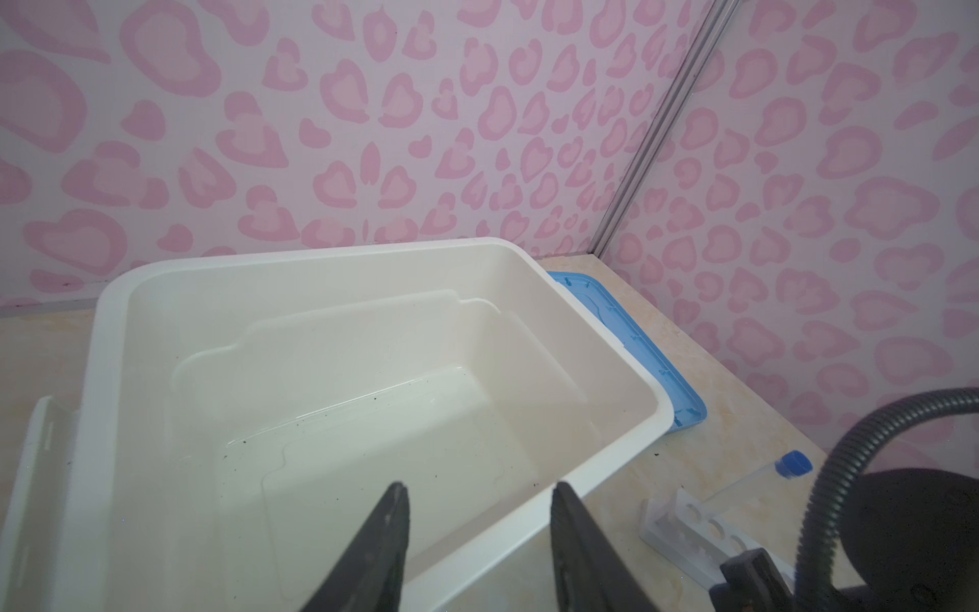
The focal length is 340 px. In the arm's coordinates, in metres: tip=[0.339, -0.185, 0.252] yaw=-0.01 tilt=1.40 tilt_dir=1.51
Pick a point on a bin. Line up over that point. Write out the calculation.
Bin: at (317, 254)
Where the gripper would land: (424, 593)
Error right in the image ≈ -0.108 m
Error up in the image ≈ 0.197 m
Image right, in the arm's axes = (cos(yaw), sin(yaw)) = (cos(-0.01), sin(-0.01)) = (1.000, -0.010)
Image up, in the arm's axes = (-sin(yaw), cos(yaw)) = (0.010, 1.000)
Move = error right × image right + error up × image up = -0.108 × (1.000, -0.010) + 0.197 × (0.010, 1.000) = (-0.106, 0.198) m
New position = tip + move = (0.339, -0.185) + (-0.106, 0.198) = (0.233, 0.013) m
Length of the move = √((-0.106)² + 0.198²) = 0.225 m
Lined up already (within 0.02 m)? 0.225 ≥ 0.02, so no
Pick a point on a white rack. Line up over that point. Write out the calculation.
White rack: at (684, 532)
Where the gripper would land: (424, 593)
Error right in the image ≈ 0.267 m
Error up in the image ≈ 0.094 m
Image right, in the arm's axes = (cos(yaw), sin(yaw)) = (cos(-0.01), sin(-0.01)) = (1.000, -0.010)
Image up, in the arm's axes = (-sin(yaw), cos(yaw)) = (0.010, 1.000)
Move = error right × image right + error up × image up = 0.267 × (1.000, -0.010) + 0.094 × (0.010, 1.000) = (0.268, 0.091) m
New position = tip + move = (0.339, -0.185) + (0.268, 0.091) = (0.607, -0.094) m
Length of the move = √(0.268² + 0.091²) = 0.283 m
Lined up already (within 0.02 m)? 0.283 ≥ 0.02, so no
